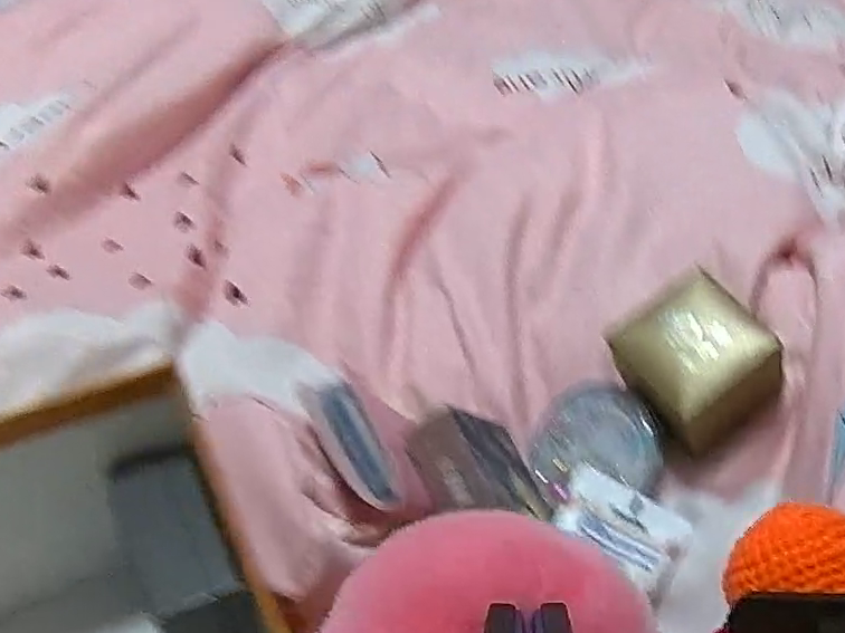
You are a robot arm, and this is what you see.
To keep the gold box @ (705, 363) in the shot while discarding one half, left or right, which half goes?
left
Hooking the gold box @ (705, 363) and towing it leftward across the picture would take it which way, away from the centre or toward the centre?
toward the centre
